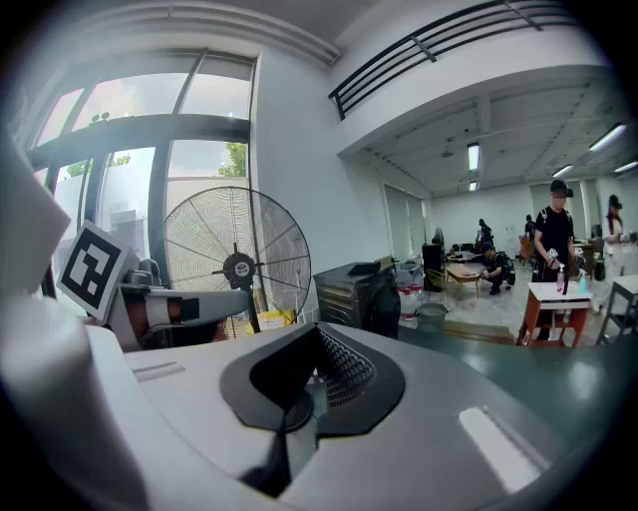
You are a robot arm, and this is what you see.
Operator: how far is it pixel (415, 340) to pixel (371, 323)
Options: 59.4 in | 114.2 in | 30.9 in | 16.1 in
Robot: 30.9 in
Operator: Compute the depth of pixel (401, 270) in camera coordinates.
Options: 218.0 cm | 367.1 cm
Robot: 218.0 cm
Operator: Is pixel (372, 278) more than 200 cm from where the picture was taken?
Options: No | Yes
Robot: No
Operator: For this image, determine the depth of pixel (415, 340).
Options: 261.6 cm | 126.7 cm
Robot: 126.7 cm
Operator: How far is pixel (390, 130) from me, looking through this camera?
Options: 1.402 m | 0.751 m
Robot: 1.402 m
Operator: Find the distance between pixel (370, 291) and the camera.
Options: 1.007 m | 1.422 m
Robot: 1.007 m
